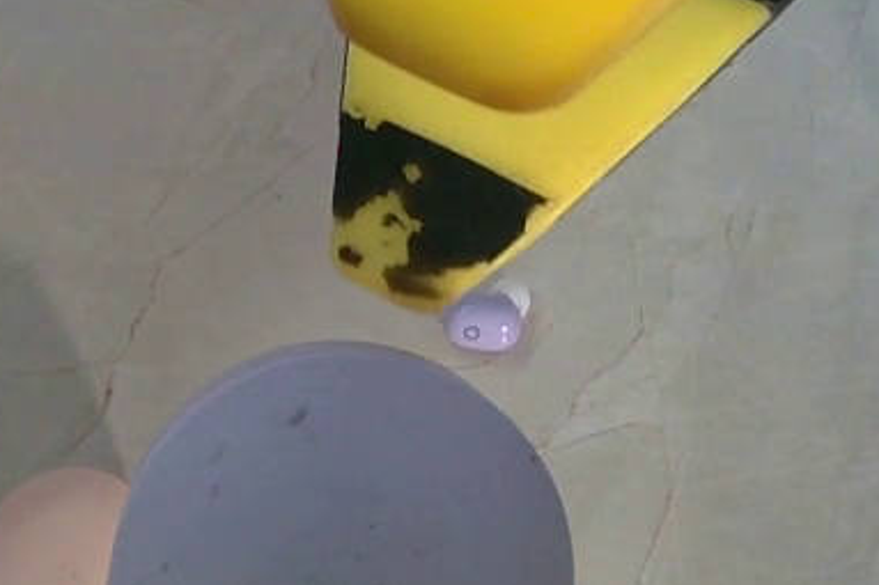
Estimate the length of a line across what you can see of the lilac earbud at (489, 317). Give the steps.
Real span ≈ 2.2 cm
Edges: (444, 317), (526, 317)
Span in the image = 526 - 444 = 82 px
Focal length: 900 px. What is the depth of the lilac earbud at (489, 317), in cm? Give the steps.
Distance = focal length · real span / span in the image = 900 · 2.2 / 82 = 24.1 cm
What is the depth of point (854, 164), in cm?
29.6
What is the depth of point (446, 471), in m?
0.074
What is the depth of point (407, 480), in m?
0.073
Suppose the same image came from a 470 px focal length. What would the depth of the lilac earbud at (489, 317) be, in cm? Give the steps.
Distance = focal length · real span / span in the image = 470 · 2.2 / 82 = 12.6 cm
